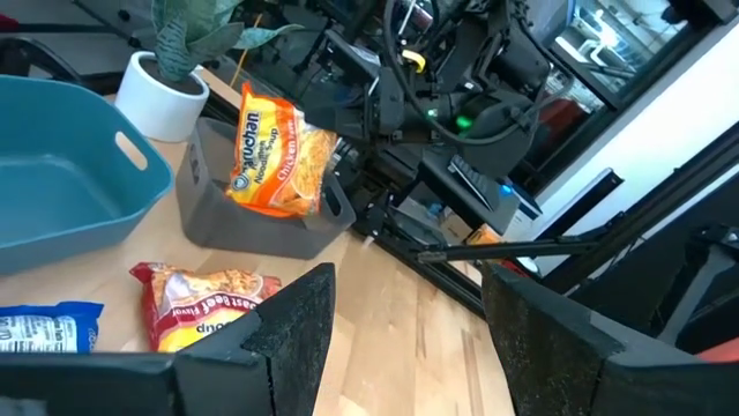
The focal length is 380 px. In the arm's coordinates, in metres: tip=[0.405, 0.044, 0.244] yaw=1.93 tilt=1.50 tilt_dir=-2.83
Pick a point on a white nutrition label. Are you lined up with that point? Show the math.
White nutrition label: pixel (31, 333)
Where the gripper would land, going straight down: below the picture
Error right in the picture ≈ -0.114 m
Error up in the picture ≈ 0.082 m
Picture right, in the arm's axes = (cos(yaw), sin(yaw)) = (cos(1.93), sin(1.93)) = (-0.352, 0.936)
Picture up, in the arm's axes = (-sin(yaw), cos(yaw)) = (-0.936, -0.352)
Move = error right × picture right + error up × picture up = -0.114 × (-0.352, 0.936) + 0.082 × (-0.936, -0.352) = (-0.037, -0.136) m
New position = tip + move = (0.405, 0.044) + (-0.037, -0.136) = (0.368, -0.092) m
Distance to move = √((-0.037)² + (-0.136)²) = 0.141 m
Lined up (within 0.02 m)? 0.141 ≥ 0.02, so no
